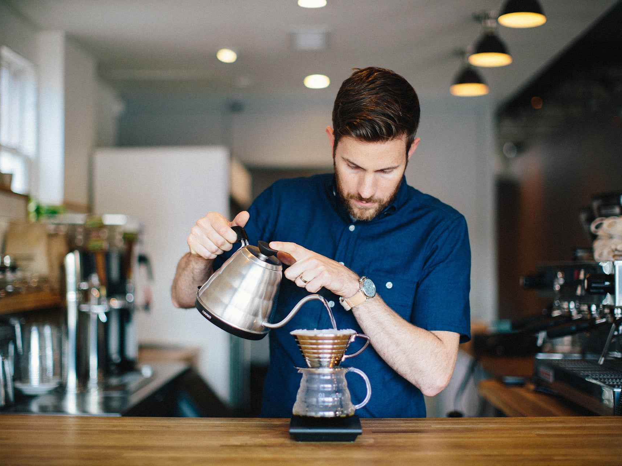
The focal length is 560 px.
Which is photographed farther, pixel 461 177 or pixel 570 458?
pixel 461 177

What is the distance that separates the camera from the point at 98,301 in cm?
231

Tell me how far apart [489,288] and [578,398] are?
149 inches

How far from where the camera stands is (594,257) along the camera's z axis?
169 centimetres

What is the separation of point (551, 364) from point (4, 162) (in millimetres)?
2955

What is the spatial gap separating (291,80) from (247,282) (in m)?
3.94

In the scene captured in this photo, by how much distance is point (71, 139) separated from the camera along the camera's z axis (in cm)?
373

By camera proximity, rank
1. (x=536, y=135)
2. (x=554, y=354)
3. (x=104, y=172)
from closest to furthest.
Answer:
(x=554, y=354) → (x=104, y=172) → (x=536, y=135)

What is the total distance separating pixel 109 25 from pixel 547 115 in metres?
6.54

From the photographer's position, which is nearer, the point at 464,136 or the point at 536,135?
the point at 464,136

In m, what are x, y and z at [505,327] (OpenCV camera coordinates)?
(1.26, 0.61, 3.64)

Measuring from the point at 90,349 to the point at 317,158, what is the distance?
10.8 feet

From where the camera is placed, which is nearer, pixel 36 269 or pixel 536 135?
pixel 36 269

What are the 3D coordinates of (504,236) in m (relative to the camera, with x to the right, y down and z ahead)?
(2.89, 0.05, 8.42)

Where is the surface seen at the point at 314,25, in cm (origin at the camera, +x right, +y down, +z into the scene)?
(2, -128, 348)

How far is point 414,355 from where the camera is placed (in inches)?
47.9

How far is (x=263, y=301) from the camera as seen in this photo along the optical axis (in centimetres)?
106

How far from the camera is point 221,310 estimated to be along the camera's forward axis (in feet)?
3.38

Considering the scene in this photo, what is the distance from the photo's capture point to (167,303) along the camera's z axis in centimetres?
382

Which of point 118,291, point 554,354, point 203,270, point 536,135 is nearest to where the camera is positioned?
point 203,270

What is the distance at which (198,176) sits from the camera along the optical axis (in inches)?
151

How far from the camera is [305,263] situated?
3.64 ft

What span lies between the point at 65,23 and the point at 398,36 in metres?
2.06
